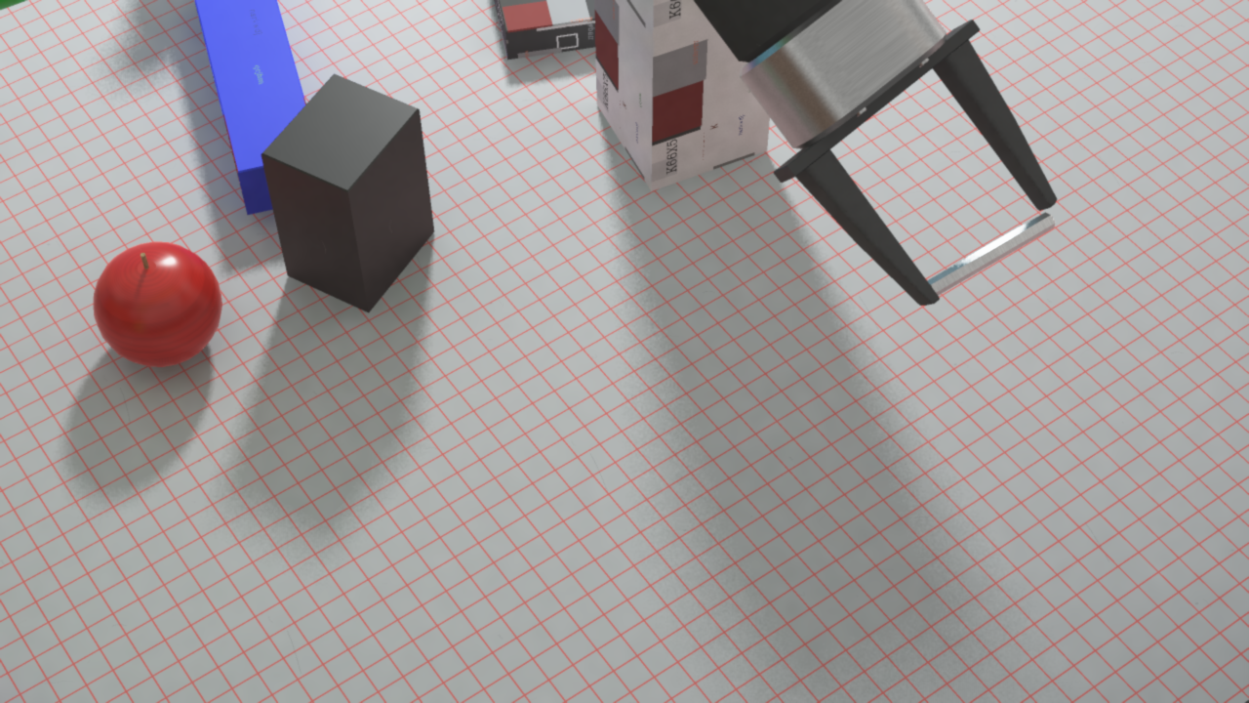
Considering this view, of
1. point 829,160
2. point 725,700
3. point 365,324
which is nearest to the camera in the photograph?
point 829,160

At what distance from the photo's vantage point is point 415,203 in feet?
3.521

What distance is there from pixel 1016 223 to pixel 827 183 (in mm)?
335

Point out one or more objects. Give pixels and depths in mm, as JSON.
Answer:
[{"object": "box", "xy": [350, 191], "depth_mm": 1000}]

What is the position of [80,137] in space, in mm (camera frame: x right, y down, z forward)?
(-316, -124, 1156)

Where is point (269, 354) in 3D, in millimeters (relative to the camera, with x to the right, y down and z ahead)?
(-189, 2, 1060)

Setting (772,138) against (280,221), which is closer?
(280,221)

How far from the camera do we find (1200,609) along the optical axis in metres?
0.965

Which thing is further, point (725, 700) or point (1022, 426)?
point (1022, 426)

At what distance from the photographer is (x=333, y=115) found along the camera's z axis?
40.52 inches

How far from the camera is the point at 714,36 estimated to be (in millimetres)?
1053

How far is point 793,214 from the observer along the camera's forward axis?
3.669 feet

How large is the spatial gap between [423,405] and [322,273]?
96 millimetres

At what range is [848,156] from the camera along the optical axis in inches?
45.06

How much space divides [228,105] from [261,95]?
19 mm

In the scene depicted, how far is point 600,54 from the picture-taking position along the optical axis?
112.8 cm

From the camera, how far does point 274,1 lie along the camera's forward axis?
3.842 feet

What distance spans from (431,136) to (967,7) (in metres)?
0.339
